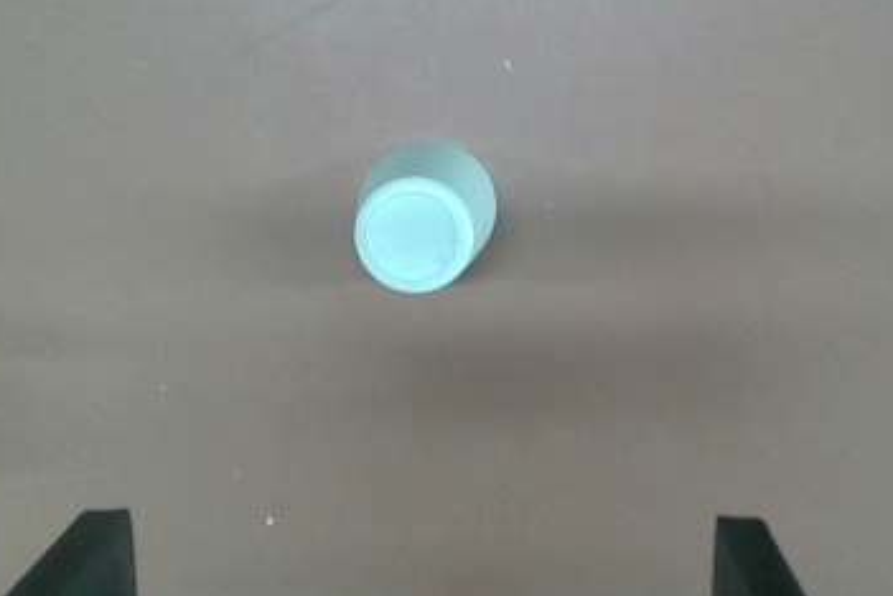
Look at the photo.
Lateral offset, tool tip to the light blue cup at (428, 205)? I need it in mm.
20 mm left
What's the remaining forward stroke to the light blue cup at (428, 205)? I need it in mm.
300 mm
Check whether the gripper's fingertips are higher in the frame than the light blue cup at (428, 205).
no
